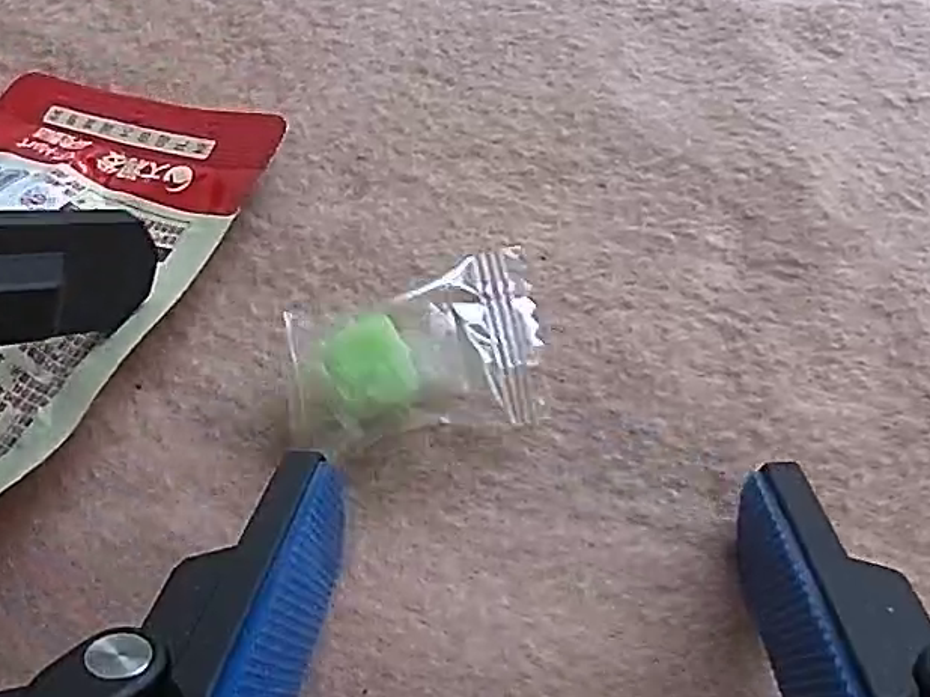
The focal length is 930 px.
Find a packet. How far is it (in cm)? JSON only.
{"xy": [455, 346], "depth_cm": 13.9}
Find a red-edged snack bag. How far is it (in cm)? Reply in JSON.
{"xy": [54, 143], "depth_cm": 16.2}
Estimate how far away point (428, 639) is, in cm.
11.4
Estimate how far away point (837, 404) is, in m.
0.132
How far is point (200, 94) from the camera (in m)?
0.175
